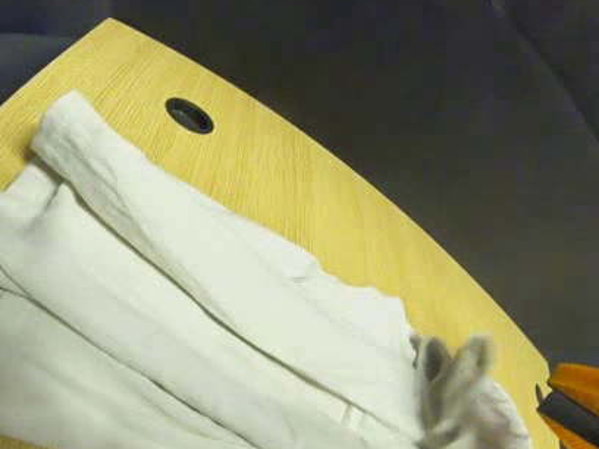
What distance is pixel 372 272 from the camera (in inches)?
21.65

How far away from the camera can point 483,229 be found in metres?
0.74

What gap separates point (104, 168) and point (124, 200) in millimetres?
25

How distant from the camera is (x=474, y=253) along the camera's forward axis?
0.78m

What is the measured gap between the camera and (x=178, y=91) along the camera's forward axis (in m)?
0.49

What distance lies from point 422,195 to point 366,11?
1.039 feet

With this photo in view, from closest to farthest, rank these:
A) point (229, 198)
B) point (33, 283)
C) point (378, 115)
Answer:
point (33, 283) → point (229, 198) → point (378, 115)

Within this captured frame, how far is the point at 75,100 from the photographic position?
0.26 meters

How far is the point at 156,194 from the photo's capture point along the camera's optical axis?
0.897ft

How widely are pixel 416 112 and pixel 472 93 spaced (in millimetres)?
85

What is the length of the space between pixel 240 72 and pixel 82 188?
36.8cm

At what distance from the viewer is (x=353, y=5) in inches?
19.35

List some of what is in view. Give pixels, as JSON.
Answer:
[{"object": "bunched waist", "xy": [470, 413]}]

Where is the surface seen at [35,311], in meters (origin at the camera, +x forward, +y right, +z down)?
(0.214, -0.137, 0.051)

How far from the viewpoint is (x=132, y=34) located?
0.52 m

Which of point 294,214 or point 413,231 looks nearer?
point 294,214

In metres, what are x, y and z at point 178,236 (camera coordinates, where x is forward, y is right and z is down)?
(0.278, -0.073, 0.008)

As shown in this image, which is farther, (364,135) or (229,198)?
(364,135)
